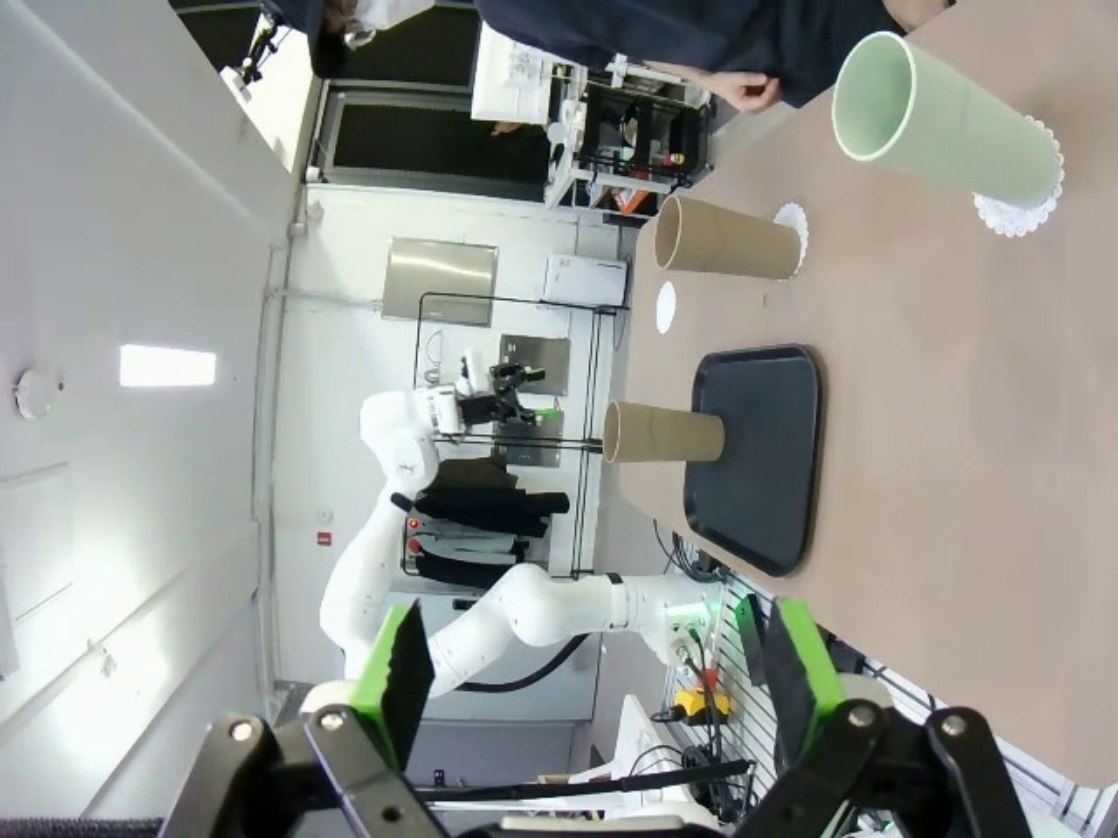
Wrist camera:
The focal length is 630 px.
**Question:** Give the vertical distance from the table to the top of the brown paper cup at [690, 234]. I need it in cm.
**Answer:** 16.2 cm

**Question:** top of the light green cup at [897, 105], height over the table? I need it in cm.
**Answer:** 16.4 cm

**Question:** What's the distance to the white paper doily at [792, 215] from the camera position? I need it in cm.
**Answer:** 69.2 cm

